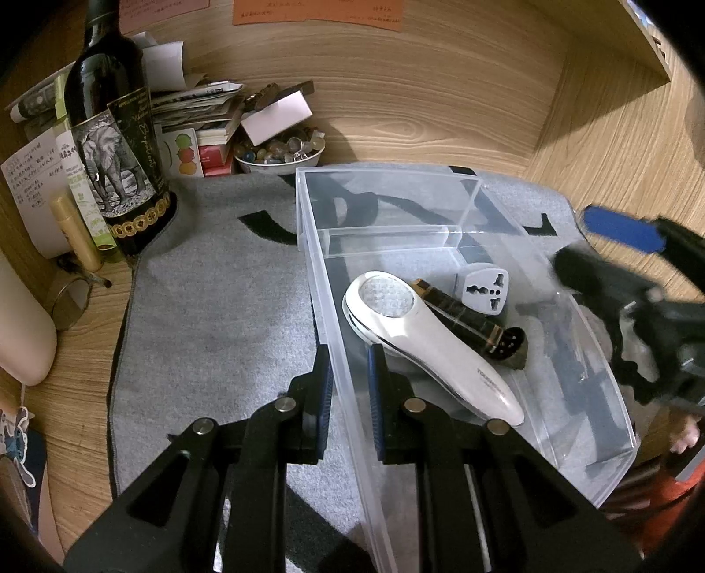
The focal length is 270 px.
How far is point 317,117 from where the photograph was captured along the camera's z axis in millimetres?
312

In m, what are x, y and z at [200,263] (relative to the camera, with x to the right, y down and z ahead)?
(-0.129, -0.018, 0.203)

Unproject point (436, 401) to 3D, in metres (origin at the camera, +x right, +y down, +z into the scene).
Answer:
(0.056, 0.077, 0.161)

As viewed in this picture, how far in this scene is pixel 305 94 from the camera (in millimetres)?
274

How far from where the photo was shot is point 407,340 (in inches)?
5.92

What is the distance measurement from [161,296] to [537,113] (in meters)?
0.611

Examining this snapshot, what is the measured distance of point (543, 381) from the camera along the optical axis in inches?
6.70

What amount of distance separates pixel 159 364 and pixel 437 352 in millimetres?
186

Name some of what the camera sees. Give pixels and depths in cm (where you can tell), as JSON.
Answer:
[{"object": "pale cylinder", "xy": [18, 335]}, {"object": "white plug adapter", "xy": [483, 289], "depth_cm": 18.5}, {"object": "grey mat", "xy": [212, 318], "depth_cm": 17.8}, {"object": "clear plastic bin", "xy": [317, 265]}, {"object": "wine bottle", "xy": [115, 146]}]

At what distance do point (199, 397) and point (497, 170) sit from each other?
0.554 meters

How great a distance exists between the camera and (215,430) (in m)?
0.062

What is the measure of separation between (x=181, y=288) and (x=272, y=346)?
94 mm

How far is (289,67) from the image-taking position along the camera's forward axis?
0.812ft

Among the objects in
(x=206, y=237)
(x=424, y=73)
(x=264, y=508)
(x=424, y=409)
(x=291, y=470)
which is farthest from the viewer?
(x=424, y=73)

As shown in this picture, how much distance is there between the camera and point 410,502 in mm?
117

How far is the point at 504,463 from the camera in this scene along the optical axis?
0.049 meters

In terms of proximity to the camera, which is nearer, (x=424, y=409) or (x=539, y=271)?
(x=424, y=409)

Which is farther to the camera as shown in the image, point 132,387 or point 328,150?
point 328,150
